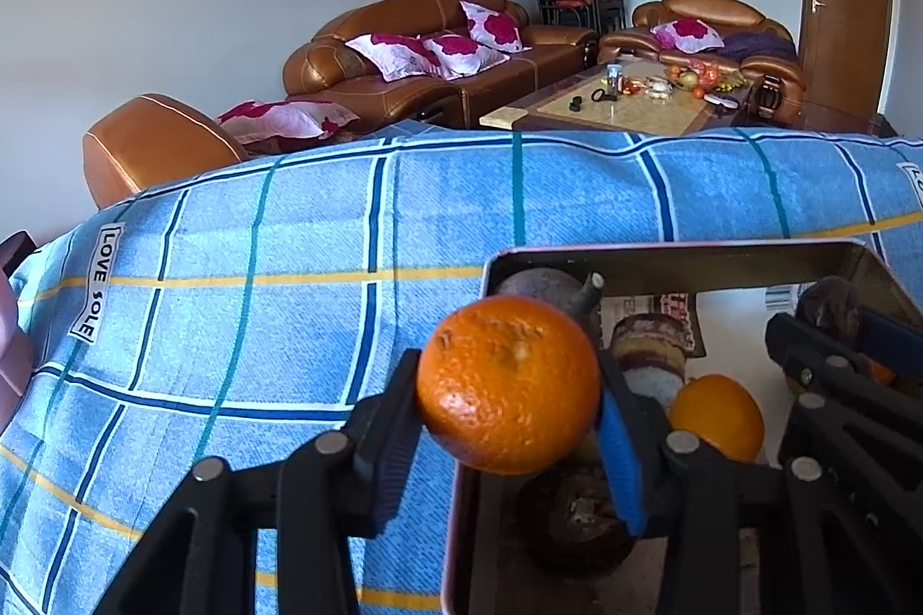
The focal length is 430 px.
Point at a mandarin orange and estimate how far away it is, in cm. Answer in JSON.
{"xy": [508, 383], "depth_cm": 8.9}
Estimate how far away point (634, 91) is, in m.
1.588
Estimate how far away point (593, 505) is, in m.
0.112
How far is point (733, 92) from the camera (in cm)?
164.4
